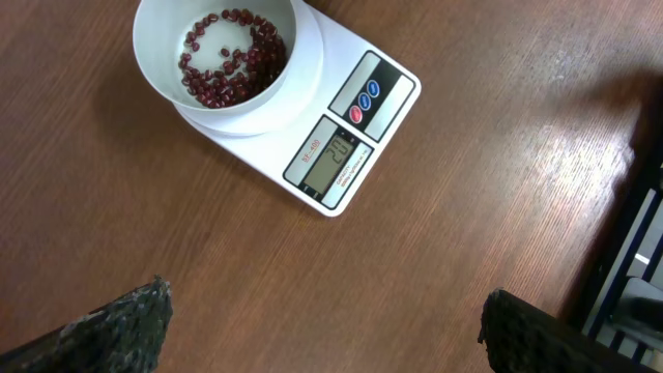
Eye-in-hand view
how far in front of the tool tip is the grey LCD display, along the approach
Answer:
21.3 cm forward.
To center the gripper's aim on the white bowl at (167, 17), which vertical direction in the camera picture?
Answer:
Up from the camera's view.
How far should you strafe to line up with the grey LCD display?
Answer:
About 0.5 cm right, I think.
lateral offset of the white bowl from the gripper fingers?
Answer:
My estimate is 13.0 cm left.
How far are you from the scale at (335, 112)? Measure from the fingertips.
Answer:
approx 23.0 cm
Estimate depth: the white bowl.
Answer:
The camera is 26.2 cm from the white bowl.
